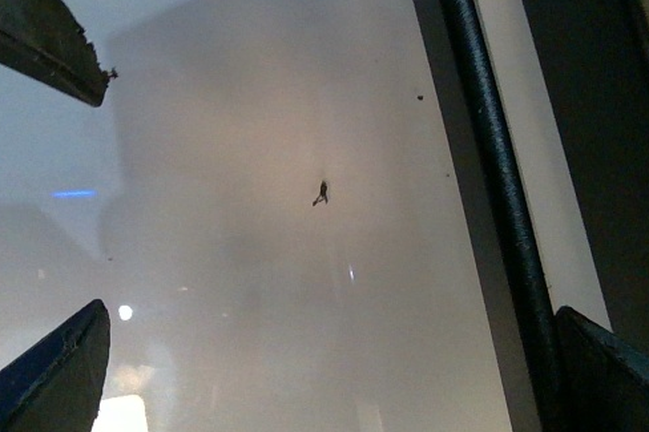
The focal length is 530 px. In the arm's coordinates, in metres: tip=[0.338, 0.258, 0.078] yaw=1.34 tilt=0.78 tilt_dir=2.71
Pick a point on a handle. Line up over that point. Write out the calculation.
Handle: at (496, 145)
Going straight down, the gripper lands at: (230, 325)
Gap right in the picture ≈ 0.025 m
Gap up in the picture ≈ 0.029 m
Picture right, in the arm's axes = (cos(yaw), sin(yaw)) = (cos(1.34), sin(1.34)) = (0.229, 0.973)
Picture up, in the arm's axes = (-sin(yaw), cos(yaw)) = (-0.973, 0.229)
Move = gap right * picture right + gap up * picture up = 0.025 * (0.229, 0.973) + 0.029 * (-0.973, 0.229) = (-0.022, 0.031) m
New position = tip + move = (0.338, 0.258) + (-0.022, 0.031) = (0.316, 0.289) m
Length of the move = sqrt((-0.022)^2 + 0.031^2) = 0.038 m
Lined up before the move (within 0.02 m)? 0.038 >= 0.02, so no
